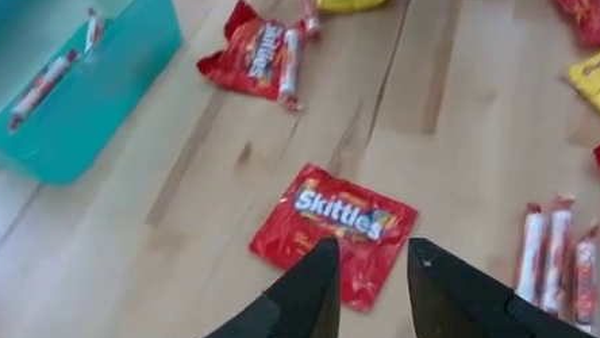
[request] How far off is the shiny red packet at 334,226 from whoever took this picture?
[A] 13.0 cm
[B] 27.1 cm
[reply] B
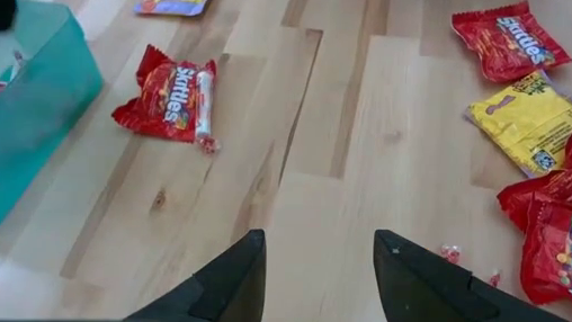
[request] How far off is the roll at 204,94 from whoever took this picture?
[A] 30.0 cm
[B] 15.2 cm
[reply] A
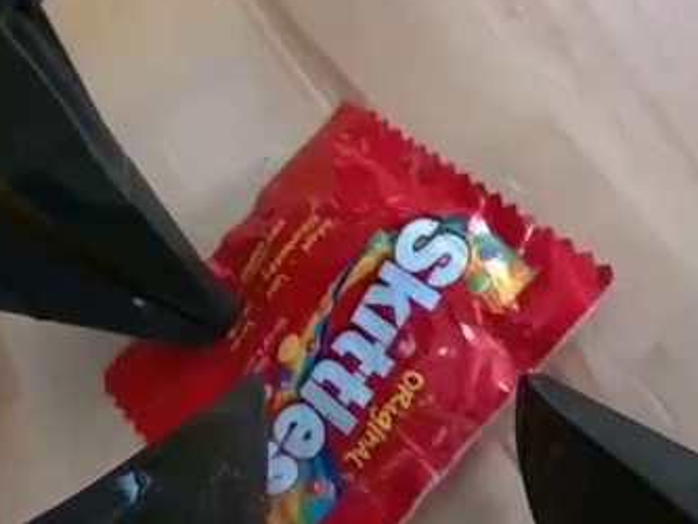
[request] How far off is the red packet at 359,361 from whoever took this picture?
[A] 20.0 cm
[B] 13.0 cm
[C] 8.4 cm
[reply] B
